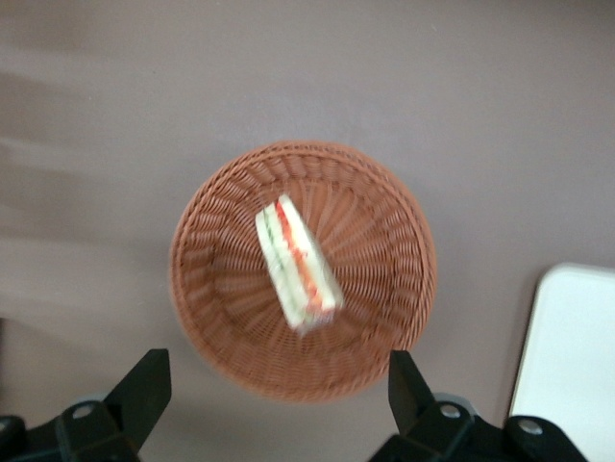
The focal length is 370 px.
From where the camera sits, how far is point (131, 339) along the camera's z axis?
18.63 inches

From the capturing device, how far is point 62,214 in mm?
456

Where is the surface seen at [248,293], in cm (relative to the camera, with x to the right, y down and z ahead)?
(-7.5, 7.0, 45.5)

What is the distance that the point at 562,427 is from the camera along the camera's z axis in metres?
0.487

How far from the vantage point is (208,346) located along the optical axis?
0.426 metres

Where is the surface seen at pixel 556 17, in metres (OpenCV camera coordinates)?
(0.289, -0.255, 0.435)

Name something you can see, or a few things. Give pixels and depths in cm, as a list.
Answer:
- tray (572, 357): 47.6 cm
- sandwich (296, 262): 36.5 cm
- basket (385, 208): 42.5 cm

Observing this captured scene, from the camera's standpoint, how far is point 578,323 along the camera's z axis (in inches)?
18.56

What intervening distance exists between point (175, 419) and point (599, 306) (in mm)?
563

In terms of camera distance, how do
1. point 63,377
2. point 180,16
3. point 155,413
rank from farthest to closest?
point 63,377 → point 180,16 → point 155,413

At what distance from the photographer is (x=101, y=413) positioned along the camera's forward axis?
0.344 feet

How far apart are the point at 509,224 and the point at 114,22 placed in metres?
0.531

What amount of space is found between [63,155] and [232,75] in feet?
0.740

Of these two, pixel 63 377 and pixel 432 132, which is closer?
pixel 432 132

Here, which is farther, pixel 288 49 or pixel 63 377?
pixel 63 377

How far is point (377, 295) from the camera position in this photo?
0.451 meters

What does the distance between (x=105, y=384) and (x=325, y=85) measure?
46.8cm

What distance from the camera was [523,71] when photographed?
0.441 meters
